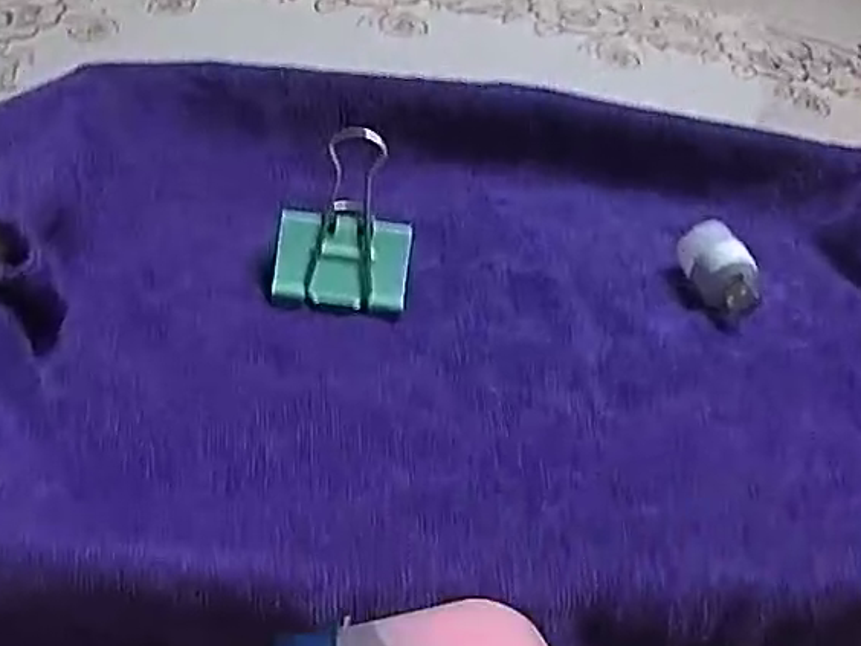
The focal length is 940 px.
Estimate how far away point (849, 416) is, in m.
0.295
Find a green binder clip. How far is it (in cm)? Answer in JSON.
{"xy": [324, 264], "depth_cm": 28.2}
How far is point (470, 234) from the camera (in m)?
0.320
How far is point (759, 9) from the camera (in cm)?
162.1
